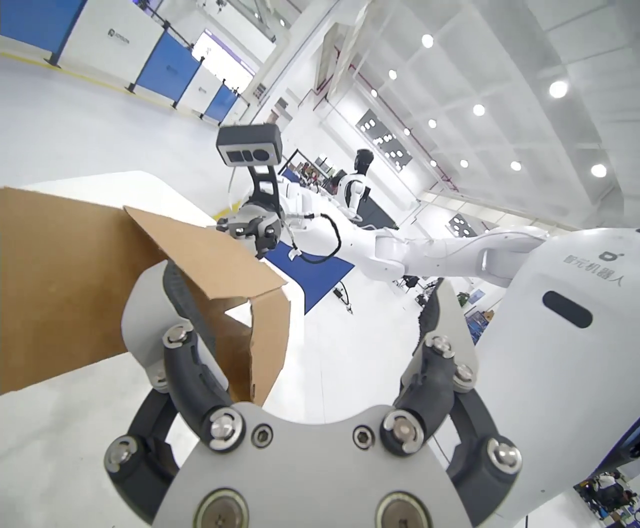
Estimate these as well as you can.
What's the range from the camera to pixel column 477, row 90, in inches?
283.1 in
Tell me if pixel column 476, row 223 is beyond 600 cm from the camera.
yes
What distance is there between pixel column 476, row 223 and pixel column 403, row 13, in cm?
717.3 cm
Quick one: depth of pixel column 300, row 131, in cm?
795.9 cm
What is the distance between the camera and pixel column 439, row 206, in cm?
844.1 cm
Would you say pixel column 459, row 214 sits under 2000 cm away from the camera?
yes
